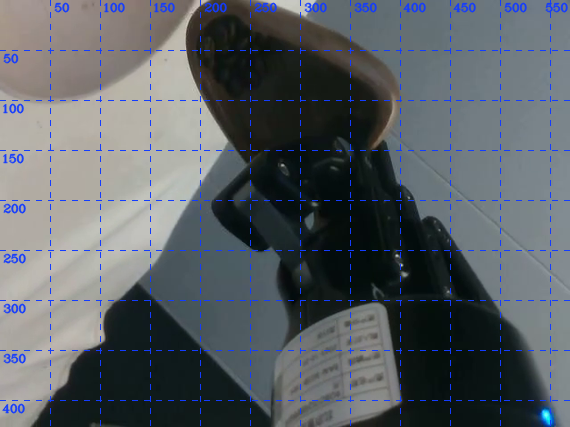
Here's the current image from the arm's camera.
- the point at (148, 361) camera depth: 143 cm.
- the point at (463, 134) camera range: 114 cm.
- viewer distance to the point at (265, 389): 138 cm.
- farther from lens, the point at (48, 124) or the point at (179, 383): The point at (179, 383).
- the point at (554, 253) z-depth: 112 cm.
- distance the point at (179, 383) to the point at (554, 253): 96 cm.
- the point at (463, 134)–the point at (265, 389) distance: 78 cm.
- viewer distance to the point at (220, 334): 140 cm.
